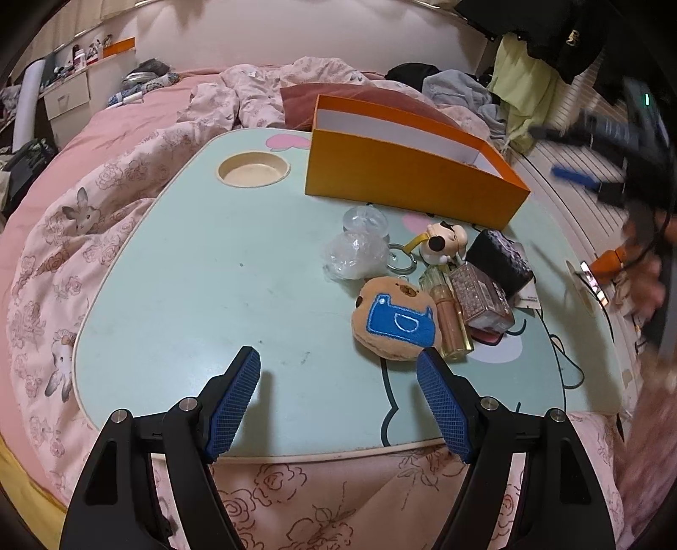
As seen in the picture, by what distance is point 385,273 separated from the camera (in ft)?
0.624

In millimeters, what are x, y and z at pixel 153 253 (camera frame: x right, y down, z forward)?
(-140, -23, 162)

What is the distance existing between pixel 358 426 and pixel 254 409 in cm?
5.5

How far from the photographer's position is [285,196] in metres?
0.223

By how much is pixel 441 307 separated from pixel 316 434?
0.110 m

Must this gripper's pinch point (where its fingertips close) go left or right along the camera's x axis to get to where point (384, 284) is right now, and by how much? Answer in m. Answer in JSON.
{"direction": "right", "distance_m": 0.028}

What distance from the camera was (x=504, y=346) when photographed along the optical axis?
6.72 inches

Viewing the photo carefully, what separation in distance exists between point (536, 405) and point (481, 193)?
20.3 centimetres

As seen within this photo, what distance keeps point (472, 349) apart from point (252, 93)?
2.416 feet

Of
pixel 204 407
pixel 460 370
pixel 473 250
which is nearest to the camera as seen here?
pixel 204 407

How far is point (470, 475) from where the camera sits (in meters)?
0.046

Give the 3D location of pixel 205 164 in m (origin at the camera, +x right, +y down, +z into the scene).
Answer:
(-0.144, -0.131, 0.239)

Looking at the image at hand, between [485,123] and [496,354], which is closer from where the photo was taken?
[496,354]

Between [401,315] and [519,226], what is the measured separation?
29.1cm

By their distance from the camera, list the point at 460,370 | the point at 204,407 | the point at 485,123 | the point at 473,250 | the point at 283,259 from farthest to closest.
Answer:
the point at 485,123, the point at 473,250, the point at 283,259, the point at 460,370, the point at 204,407

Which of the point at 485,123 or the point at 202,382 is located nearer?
the point at 202,382

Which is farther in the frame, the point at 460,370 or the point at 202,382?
the point at 460,370

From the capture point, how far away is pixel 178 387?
116 mm

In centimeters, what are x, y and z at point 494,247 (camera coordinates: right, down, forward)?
(13.0, -3.0, 18.5)

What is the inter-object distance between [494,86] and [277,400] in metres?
1.263

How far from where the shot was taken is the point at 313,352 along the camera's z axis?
0.145m

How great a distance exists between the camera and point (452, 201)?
0.766 feet

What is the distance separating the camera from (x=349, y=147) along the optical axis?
7.38 inches

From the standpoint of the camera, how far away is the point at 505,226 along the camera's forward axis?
26.4cm

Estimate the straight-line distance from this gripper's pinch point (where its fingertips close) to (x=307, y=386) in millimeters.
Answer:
26

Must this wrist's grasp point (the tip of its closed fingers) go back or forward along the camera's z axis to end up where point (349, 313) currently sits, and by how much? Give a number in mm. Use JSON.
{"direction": "forward", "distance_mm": 34}

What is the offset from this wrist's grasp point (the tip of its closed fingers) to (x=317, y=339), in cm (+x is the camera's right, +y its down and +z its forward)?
(-1.1, -0.2, 2.0)
